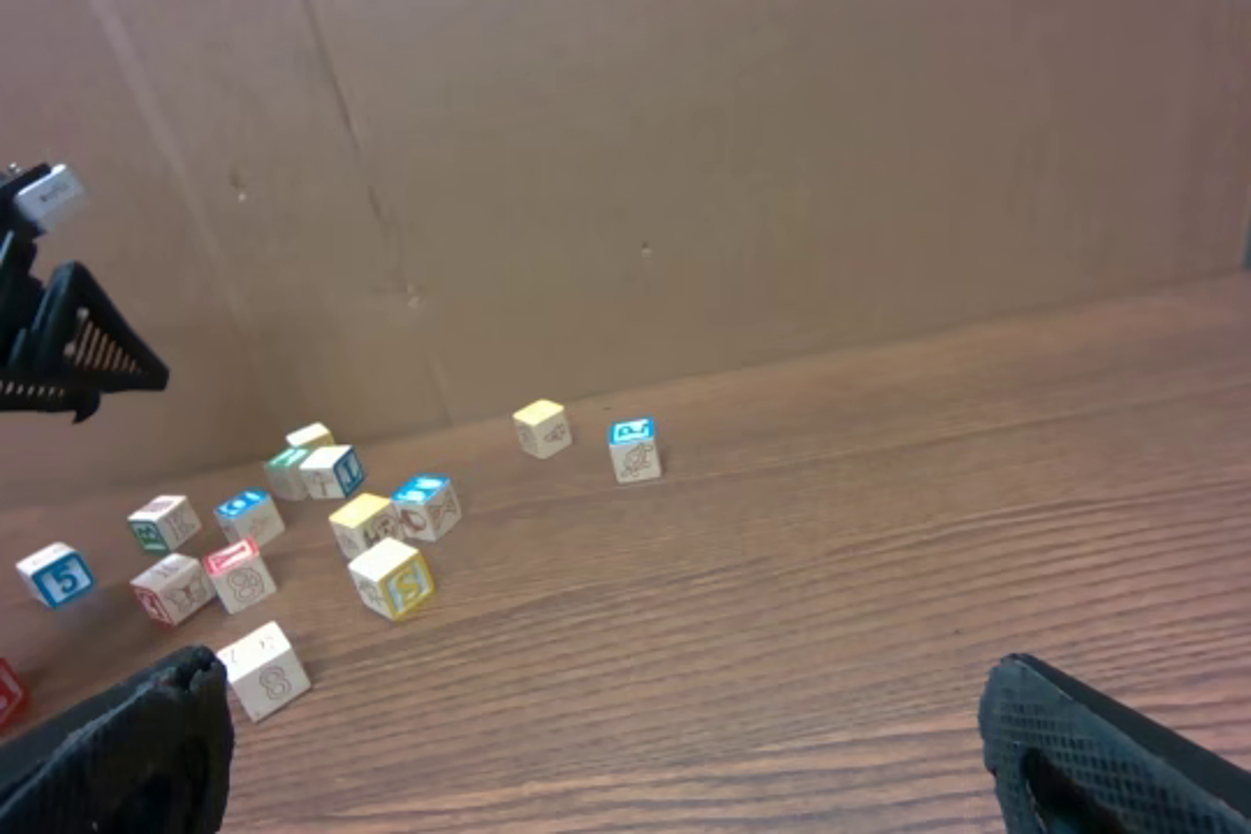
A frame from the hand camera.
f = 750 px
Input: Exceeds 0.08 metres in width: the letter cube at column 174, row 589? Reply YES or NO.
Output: NO.
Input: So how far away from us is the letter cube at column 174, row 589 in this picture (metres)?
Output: Around 0.449 metres.
